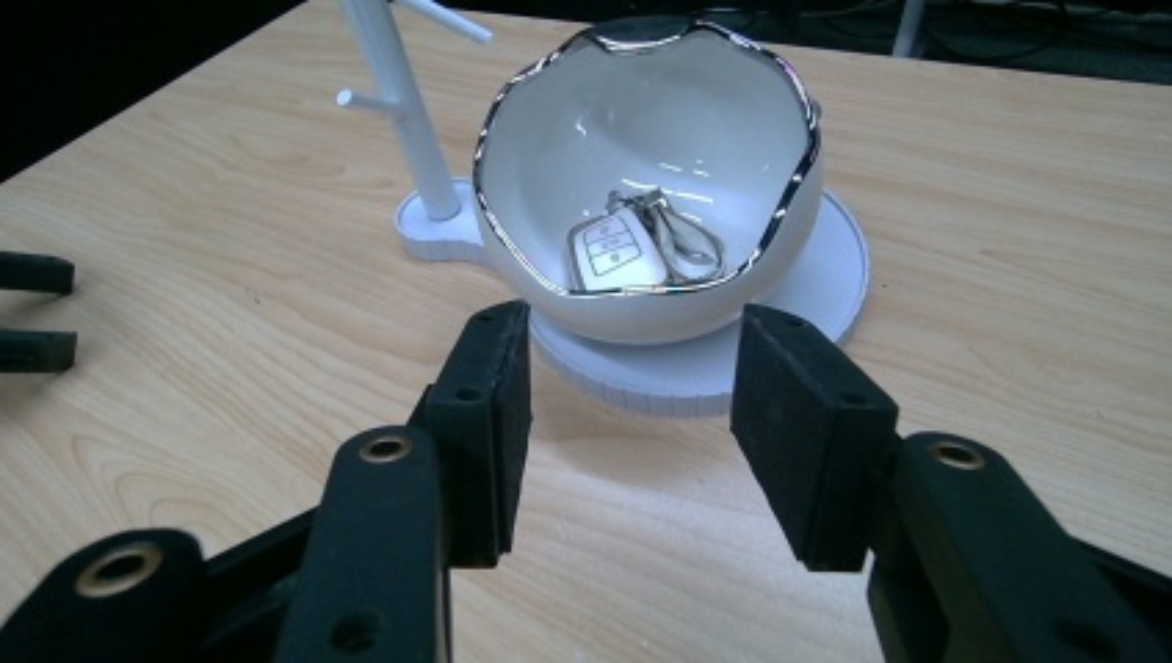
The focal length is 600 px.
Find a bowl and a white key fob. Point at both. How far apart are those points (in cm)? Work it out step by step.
Bowl: at (648, 161), depth ≈ 28.7 cm
White key fob: at (617, 255), depth ≈ 26.3 cm
Gap across the image ≈ 5.1 cm
Depth gap = 28.7 - 26.3 = 2.4 cm
Distance = sqrt(gap across the image^2 + depth gap^2) = sqrt(5.1^2 + 2.4^2) = 5.6 cm
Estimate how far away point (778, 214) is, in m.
0.20
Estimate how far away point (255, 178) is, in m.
0.43
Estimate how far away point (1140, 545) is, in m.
0.20
